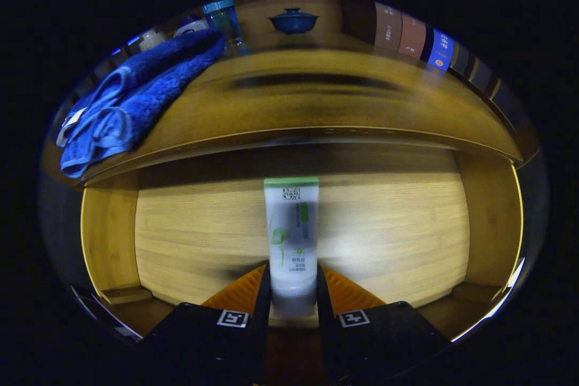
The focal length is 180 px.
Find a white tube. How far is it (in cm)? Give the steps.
Location: (291, 236)
Edge pixels: (269, 248), (317, 247)
Size in the image = √((317 − 269)² + (248 − 247)²) = 48 px
True size ≈ 3.3 cm
Distance from the camera = focal length × true size ÷ size in the image = 180 × 3.3 ÷ 48 = 12.4 cm
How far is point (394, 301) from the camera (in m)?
0.142
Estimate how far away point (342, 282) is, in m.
0.109
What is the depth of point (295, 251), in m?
0.118
